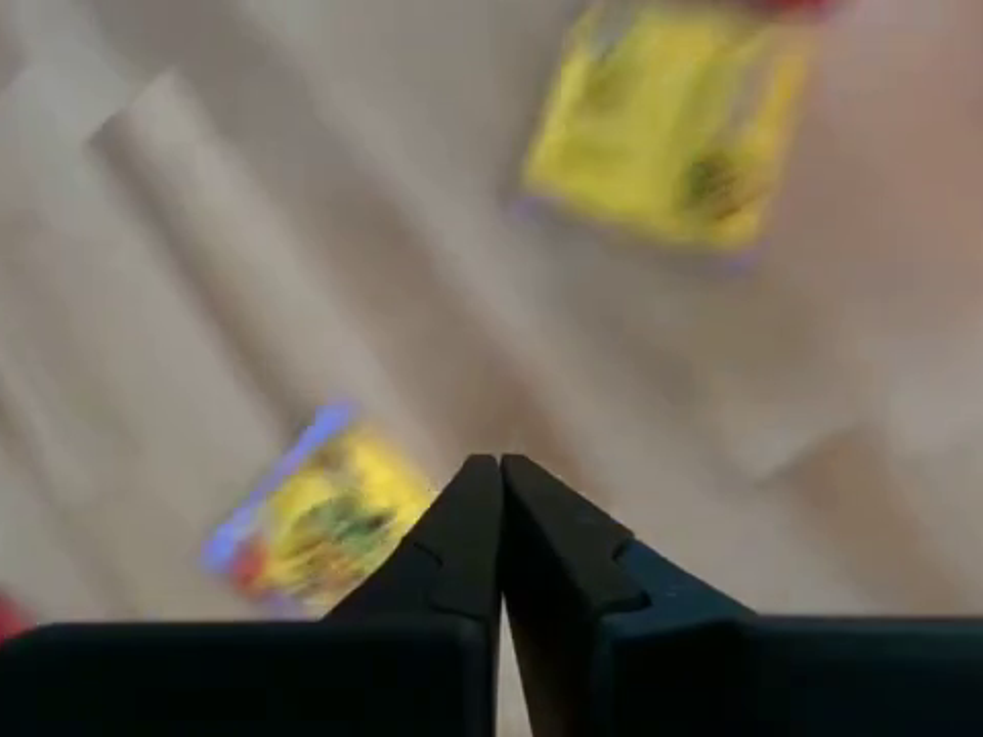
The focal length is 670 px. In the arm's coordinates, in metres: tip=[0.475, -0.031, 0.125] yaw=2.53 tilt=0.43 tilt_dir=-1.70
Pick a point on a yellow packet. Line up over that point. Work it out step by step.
Yellow packet: at (672, 119)
Going straight down, the gripper lands at: (547, 428)
Error right in the image ~ 0.041 m
Error up in the image ~ 0.102 m
Image right, in the arm's axes = (cos(yaw), sin(yaw)) = (cos(2.53), sin(2.53)) = (-0.819, 0.574)
Image up, in the arm's axes = (-sin(yaw), cos(yaw)) = (-0.574, -0.819)
Move = error right * image right + error up * image up = 0.041 * (-0.819, 0.574) + 0.102 * (-0.574, -0.819) = (-0.092, -0.060) m
New position = tip + move = (0.475, -0.031) + (-0.092, -0.060) = (0.383, -0.091) m
Length of the move = sqrt((-0.092)**2 + (-0.060)**2) = 0.110 m
Lined up to begin with (within 0.02 m)? 0.110 >= 0.02, so no
